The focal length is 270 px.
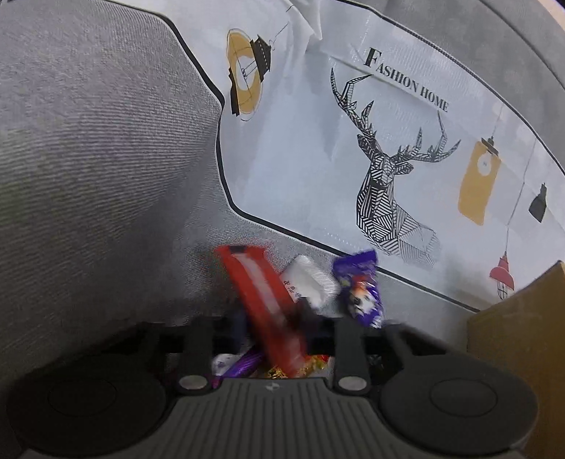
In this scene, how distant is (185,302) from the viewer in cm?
17.0

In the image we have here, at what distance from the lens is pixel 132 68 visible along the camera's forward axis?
0.078 m

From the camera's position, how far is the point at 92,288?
7.4cm

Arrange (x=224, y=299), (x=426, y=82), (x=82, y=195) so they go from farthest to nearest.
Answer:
(x=426, y=82), (x=224, y=299), (x=82, y=195)

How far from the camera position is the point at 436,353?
0.231 feet

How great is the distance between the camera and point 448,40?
0.255 metres

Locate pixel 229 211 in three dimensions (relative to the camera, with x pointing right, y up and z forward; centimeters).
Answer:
(-4.3, 1.5, 21.9)

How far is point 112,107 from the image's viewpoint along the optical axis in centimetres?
7.2

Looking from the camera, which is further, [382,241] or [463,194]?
[463,194]

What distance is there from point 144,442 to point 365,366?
0.194 ft

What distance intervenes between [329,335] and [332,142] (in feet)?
0.813

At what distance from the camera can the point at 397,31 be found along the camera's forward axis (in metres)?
0.264

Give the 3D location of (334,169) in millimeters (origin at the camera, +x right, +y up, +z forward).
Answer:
(58, 66, 292)

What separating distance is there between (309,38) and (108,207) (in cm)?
30.8

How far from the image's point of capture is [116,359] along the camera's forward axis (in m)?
0.062

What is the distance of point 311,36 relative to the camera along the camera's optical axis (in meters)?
0.267

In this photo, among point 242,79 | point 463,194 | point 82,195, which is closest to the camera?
point 82,195

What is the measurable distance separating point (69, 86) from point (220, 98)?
0.089 metres

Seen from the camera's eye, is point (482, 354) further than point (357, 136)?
No

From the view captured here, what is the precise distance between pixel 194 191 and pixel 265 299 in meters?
0.074

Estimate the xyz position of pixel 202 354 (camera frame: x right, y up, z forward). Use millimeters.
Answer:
(-23, -36, 70)

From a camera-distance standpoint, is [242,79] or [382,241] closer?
[242,79]

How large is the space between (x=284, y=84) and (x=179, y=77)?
0.208 metres
